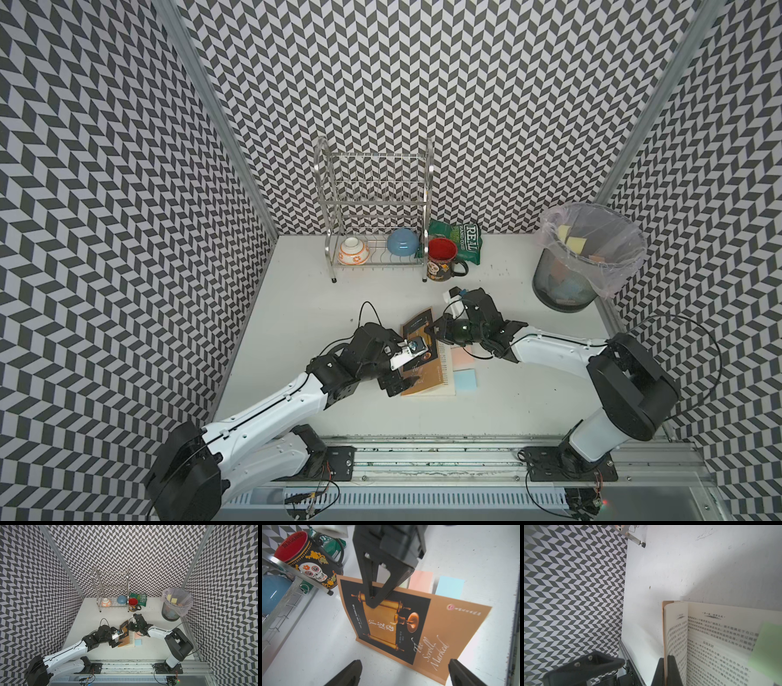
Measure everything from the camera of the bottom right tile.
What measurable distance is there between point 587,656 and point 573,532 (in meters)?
0.549

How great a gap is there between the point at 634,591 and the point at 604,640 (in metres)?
0.396

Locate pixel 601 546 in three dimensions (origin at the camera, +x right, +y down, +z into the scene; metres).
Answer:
(-0.292, -0.311, 0.491)

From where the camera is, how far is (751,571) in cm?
11.1

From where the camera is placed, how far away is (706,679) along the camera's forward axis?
0.485 ft

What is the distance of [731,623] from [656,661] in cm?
21.3

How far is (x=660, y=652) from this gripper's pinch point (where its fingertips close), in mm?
171

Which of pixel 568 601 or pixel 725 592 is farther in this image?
pixel 568 601

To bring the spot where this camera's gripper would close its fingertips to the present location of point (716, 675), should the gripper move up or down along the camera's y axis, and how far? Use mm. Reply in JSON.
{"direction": "down", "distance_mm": 45}

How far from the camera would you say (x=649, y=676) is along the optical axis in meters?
0.068

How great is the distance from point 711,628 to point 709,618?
0.014 meters

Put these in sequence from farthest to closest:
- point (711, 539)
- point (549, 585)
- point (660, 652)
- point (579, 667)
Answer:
point (549, 585) > point (660, 652) > point (711, 539) > point (579, 667)

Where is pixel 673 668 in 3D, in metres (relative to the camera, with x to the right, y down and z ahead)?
(0.013, 0.042, 0.066)

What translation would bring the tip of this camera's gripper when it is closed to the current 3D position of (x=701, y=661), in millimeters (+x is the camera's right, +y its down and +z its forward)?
(77, 36, 59)

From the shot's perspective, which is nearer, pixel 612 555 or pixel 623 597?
pixel 612 555

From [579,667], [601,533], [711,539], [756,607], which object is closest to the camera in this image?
[756,607]

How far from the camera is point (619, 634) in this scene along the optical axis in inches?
25.34

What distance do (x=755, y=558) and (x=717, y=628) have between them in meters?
0.093

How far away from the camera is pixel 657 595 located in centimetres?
26.9

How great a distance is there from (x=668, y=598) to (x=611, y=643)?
1.897ft

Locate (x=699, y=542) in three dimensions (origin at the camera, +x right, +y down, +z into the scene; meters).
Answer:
(0.082, -0.114, 0.169)

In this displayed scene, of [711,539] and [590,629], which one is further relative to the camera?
[590,629]

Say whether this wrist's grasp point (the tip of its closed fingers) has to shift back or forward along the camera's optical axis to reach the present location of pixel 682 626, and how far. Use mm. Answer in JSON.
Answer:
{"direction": "forward", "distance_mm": 34}

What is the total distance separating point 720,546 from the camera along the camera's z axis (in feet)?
0.459

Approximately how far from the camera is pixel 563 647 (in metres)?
0.475

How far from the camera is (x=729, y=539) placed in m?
0.130

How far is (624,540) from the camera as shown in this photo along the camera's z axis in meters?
0.551
